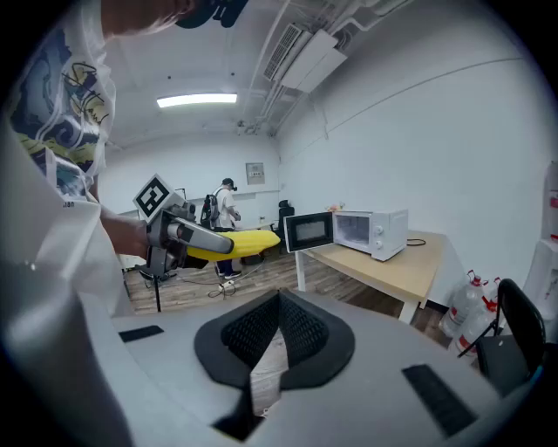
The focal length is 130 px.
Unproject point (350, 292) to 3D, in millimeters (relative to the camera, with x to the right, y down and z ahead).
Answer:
(845, 818, 1348)

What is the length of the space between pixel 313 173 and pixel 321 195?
42.8cm

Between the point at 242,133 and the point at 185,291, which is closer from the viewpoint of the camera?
the point at 185,291

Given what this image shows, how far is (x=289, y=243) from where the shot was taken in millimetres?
857

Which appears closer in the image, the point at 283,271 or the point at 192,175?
the point at 283,271

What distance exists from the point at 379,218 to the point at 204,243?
69.8 centimetres

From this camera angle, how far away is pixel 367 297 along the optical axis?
119.8cm

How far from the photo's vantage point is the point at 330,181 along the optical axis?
6.184 feet

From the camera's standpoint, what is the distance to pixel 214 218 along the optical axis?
5.918ft

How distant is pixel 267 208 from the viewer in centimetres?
334.0

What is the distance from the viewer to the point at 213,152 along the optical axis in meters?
2.673

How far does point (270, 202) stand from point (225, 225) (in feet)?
5.528

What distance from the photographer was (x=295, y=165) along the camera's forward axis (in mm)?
2665

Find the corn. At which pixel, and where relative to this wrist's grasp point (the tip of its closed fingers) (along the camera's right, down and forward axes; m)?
[240, 242], offset (-0.053, -0.024, 0.088)

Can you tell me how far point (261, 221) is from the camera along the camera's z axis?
265.6cm

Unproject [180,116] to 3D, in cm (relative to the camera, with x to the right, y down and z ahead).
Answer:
(-196.8, -210.7, 180.4)

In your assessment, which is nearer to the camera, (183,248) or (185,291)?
(183,248)

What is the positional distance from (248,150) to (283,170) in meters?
1.030
